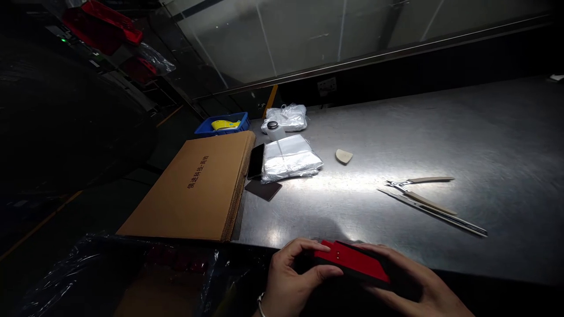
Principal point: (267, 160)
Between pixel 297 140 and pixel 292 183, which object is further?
pixel 297 140

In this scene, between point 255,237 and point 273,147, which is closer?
point 255,237

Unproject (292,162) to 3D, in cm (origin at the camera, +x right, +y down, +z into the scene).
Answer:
(7.6, 1.0, 43.0)

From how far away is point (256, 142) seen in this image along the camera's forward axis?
58.9 cm

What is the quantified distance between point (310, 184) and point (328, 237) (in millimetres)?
162

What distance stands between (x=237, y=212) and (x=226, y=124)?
0.54 meters

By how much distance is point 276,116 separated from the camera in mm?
599

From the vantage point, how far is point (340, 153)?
0.43m

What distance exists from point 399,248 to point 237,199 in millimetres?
374

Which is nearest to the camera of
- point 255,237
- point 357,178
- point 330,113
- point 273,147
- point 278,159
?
point 255,237

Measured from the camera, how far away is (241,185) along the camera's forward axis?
1.436ft

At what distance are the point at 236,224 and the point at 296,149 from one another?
344 mm

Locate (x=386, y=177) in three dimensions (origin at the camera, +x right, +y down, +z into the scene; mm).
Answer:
(308, 59, 359)

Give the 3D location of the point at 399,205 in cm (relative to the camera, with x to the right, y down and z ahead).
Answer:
(29.5, 13.5, 31.0)

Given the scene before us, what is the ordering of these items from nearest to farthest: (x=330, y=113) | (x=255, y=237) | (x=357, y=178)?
(x=255, y=237)
(x=357, y=178)
(x=330, y=113)

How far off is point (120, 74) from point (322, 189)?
145.42 inches

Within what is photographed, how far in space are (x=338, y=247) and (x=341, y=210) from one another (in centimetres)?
14.4

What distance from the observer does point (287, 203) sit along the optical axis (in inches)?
14.78

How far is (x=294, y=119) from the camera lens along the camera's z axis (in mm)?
559

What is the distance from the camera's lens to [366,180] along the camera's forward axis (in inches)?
14.38

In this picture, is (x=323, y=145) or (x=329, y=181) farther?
(x=323, y=145)

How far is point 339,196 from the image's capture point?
354mm

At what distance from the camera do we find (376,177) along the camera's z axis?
1.202 feet
